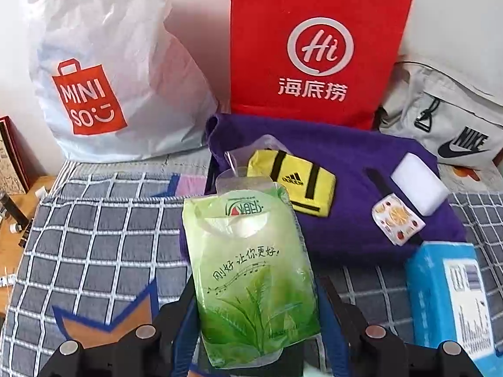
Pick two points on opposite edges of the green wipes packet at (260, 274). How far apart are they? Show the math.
Physical size ~ 4.8 cm
Edges: (195, 285), (310, 266)
Apparent size = sqrt((310 - 195)**2 + (285 - 266)**2) = 117 px
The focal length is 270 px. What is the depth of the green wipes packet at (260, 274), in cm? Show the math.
Distance from the camera = focal length * physical size / apparent size = 270 * 4.8 / 117 = 11.1 cm
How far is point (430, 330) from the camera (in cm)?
21.3
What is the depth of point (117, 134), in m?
0.280
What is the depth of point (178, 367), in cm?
6.8
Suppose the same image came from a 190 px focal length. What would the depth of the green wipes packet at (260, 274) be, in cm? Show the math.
Distance from the camera = focal length * physical size / apparent size = 190 * 4.8 / 117 = 7.8 cm
